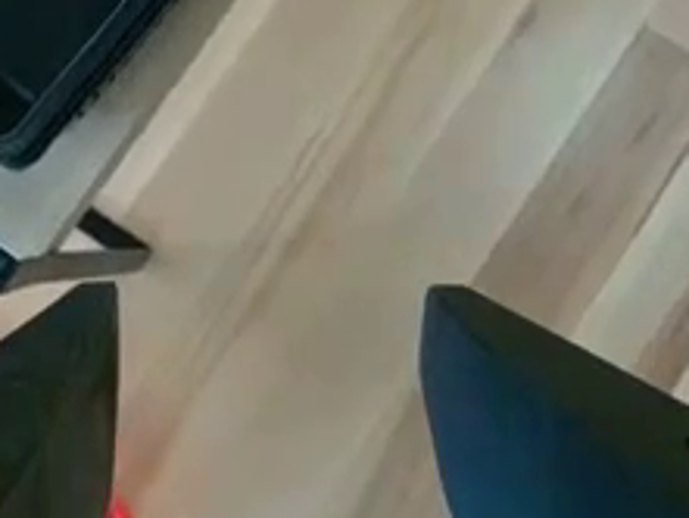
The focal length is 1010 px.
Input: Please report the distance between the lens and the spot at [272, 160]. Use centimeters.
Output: 42.9 centimeters
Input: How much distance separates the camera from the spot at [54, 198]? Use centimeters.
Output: 27.8 centimeters
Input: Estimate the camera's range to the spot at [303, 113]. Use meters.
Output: 0.431 meters
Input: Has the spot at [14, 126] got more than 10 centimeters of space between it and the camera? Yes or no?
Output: yes
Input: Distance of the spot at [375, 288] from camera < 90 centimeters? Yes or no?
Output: yes
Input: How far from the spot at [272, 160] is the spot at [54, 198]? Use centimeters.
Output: 16.2 centimeters
